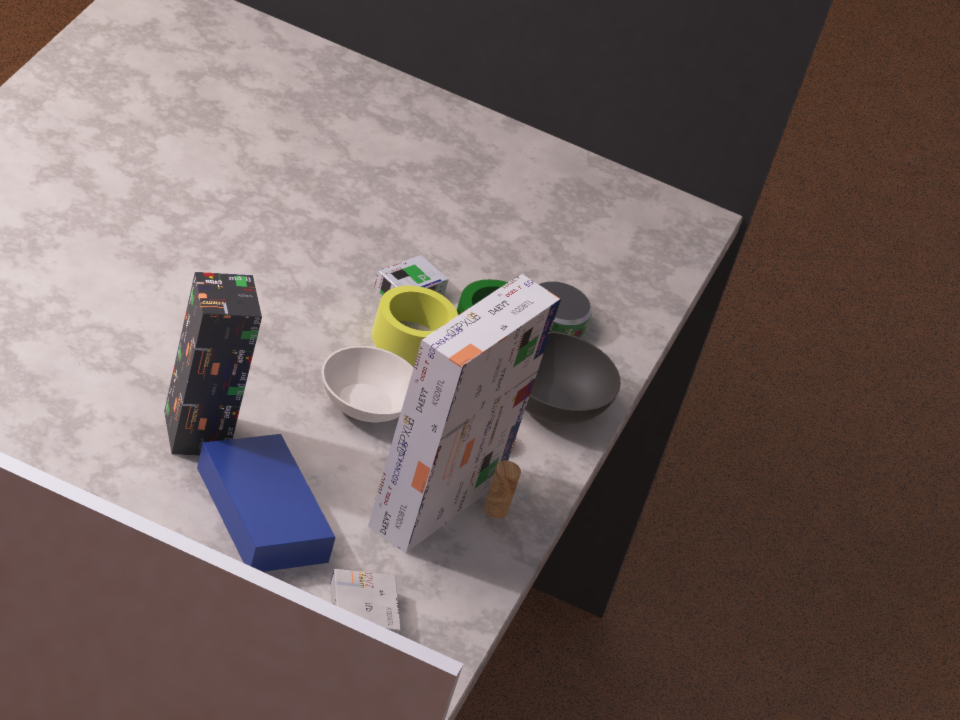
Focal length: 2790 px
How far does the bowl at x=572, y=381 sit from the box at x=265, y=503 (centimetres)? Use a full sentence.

As the crow flies, the box at x=265, y=503 to the bowl at x=572, y=381 is 52cm.

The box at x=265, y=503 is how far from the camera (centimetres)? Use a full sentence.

The image puts the box at x=265, y=503 at a depth of 312cm.

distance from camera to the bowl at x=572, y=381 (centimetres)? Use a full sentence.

The depth of the bowl at x=572, y=381 is 347cm.

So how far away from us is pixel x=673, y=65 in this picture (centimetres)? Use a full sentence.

Seen from the camera, pixel x=673, y=65 lies at a depth of 377cm.

